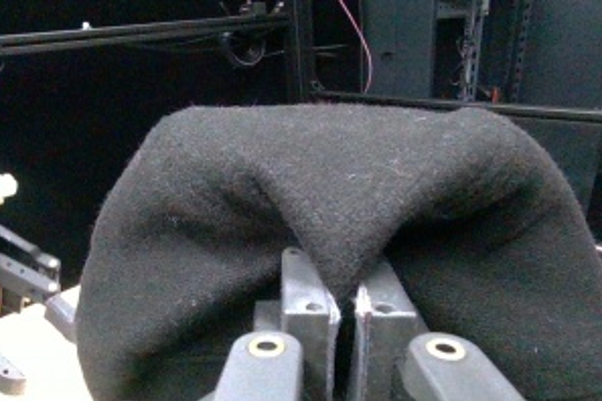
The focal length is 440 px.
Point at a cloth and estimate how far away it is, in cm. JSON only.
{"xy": [363, 223], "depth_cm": 8.5}
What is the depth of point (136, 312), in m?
0.10
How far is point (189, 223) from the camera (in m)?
0.10
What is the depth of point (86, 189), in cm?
126.4
